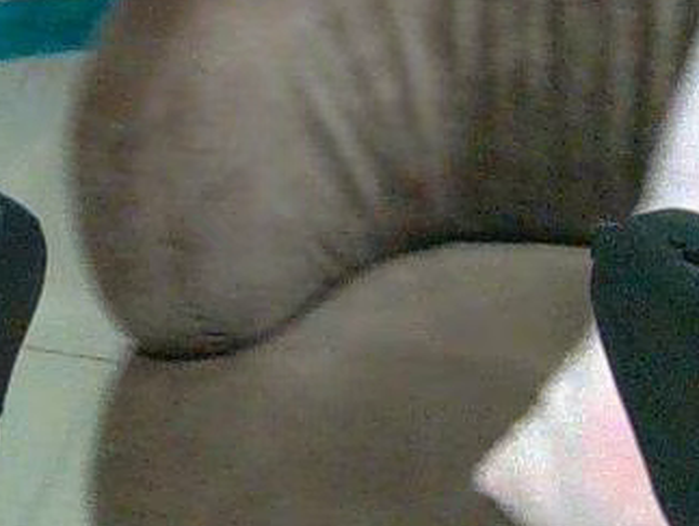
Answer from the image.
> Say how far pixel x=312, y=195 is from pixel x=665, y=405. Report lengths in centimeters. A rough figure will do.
~60 cm
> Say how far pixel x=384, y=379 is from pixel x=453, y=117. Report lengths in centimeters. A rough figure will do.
~22 cm
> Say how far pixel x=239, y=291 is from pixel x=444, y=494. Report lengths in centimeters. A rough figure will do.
~20 cm
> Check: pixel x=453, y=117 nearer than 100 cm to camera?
yes
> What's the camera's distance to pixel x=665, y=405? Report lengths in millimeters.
It's 94 mm away.
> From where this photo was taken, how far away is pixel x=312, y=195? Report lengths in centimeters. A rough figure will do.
I'd say 68 cm.
